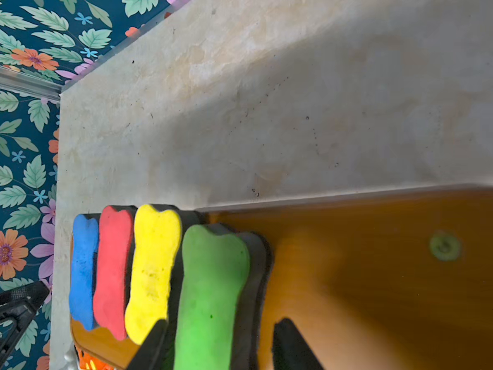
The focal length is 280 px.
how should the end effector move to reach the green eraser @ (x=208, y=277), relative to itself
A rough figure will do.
3 millimeters left, then 0 millimeters up, then 23 millimeters forward
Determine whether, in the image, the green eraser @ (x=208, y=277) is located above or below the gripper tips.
above
